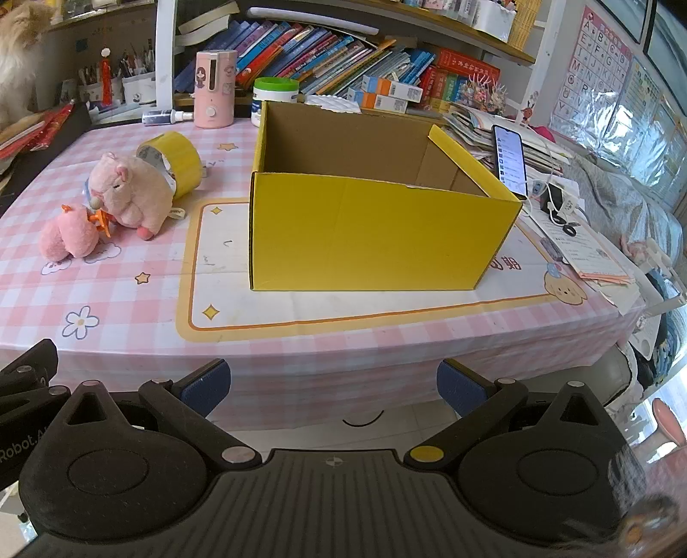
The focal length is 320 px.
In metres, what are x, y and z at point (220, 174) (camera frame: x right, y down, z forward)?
(-0.160, -0.161, 0.427)

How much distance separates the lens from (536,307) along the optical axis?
341mm

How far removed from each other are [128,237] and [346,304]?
0.825ft

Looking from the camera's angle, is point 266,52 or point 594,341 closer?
point 594,341

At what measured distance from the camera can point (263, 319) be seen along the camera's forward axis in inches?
10.50

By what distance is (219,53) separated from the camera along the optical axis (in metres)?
0.452

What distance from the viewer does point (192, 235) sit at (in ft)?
1.066

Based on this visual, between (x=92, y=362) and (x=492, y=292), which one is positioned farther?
(x=492, y=292)

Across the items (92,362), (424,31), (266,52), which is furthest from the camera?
(424,31)

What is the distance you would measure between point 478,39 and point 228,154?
2.299 feet

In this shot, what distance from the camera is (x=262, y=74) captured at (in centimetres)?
63.0

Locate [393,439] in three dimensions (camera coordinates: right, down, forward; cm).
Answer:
(20.2, 49.0, 93.0)

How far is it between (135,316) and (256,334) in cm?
11.1

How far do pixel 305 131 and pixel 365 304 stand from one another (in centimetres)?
24.3

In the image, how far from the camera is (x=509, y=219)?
270 millimetres

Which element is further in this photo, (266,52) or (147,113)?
(266,52)

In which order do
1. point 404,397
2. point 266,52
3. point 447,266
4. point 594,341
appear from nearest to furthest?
point 447,266
point 404,397
point 594,341
point 266,52

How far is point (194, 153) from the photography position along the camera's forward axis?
0.335 metres

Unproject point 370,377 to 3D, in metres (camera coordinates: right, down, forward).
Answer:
(0.037, 0.086, 0.292)

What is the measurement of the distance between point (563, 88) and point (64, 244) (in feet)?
5.397

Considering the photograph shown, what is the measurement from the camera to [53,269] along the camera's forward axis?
0.254 meters

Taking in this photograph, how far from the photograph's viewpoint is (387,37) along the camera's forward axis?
650mm

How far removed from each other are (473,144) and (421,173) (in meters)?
0.265
